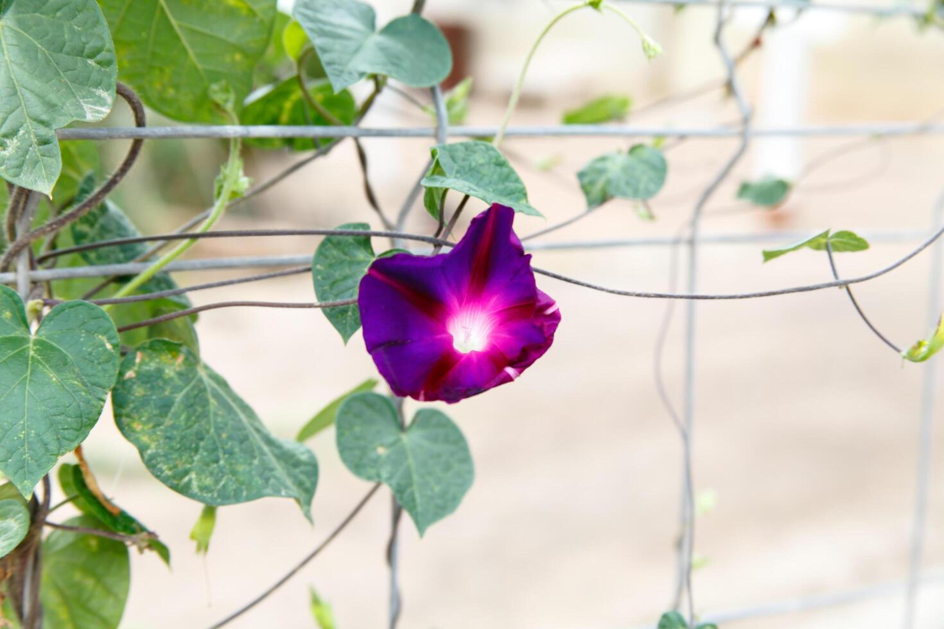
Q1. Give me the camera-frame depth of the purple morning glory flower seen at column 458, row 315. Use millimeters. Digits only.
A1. 441

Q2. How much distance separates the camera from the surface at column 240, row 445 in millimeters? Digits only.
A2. 471

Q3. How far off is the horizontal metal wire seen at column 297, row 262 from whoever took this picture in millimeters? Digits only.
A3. 534

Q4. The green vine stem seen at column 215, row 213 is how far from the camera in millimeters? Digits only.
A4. 489

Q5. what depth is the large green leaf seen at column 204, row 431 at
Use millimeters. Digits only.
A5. 466

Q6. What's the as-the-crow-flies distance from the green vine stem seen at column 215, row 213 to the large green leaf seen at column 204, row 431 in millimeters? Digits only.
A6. 81

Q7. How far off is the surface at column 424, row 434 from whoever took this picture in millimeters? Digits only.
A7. 527

